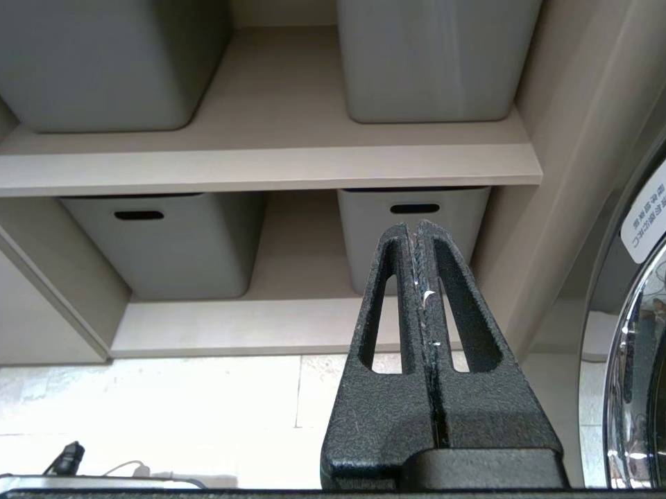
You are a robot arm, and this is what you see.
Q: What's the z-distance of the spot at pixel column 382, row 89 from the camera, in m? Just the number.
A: 0.582
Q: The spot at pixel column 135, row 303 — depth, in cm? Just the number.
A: 95.5
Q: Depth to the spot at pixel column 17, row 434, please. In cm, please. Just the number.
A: 84.5
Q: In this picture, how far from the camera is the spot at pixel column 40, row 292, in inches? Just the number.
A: 28.7
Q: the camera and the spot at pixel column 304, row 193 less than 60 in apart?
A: Yes.
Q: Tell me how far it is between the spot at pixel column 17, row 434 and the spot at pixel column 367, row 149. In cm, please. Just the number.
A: 78.9
